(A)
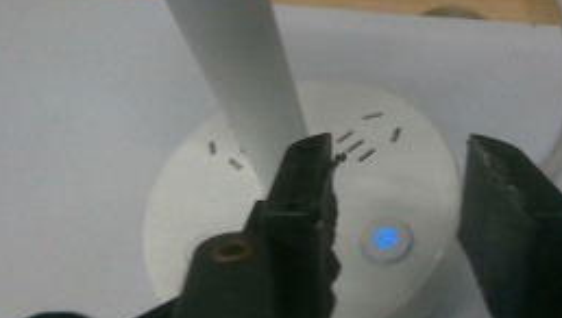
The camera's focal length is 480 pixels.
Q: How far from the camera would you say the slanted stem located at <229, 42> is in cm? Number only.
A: 11.4
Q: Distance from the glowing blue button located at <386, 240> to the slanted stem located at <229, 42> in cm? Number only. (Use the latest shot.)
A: 7.9
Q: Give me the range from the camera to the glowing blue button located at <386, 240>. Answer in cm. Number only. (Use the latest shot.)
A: 14.9
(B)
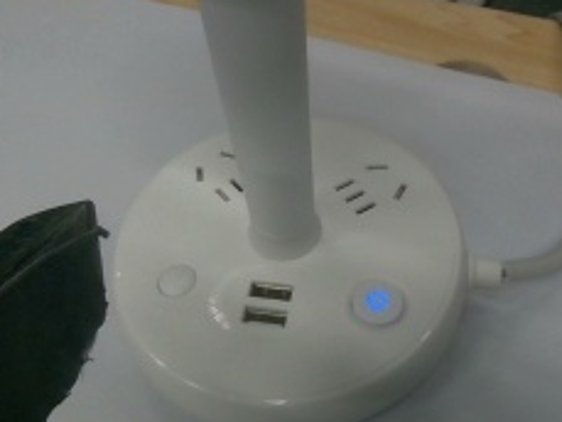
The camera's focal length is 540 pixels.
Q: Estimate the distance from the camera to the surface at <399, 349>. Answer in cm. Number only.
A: 15.0
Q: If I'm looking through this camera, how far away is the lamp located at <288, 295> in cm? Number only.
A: 16.4
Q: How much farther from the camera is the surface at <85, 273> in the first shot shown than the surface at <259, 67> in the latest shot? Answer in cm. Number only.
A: 9.3
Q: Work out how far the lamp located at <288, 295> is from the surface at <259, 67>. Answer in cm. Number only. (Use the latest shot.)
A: 7.4
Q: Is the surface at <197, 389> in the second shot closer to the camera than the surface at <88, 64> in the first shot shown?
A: yep
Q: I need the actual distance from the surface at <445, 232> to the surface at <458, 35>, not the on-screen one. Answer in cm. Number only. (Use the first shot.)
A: 14.1
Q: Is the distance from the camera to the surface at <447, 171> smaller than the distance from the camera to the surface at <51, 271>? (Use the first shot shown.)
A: yep
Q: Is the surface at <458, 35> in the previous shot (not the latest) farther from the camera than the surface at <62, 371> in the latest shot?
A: yep
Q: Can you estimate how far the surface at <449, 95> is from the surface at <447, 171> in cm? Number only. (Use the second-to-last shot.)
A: 7.5
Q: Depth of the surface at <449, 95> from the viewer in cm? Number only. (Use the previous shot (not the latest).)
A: 22.3
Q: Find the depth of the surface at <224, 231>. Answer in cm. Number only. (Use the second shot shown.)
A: 18.1
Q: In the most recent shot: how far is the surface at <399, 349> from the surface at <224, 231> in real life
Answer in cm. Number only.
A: 6.9
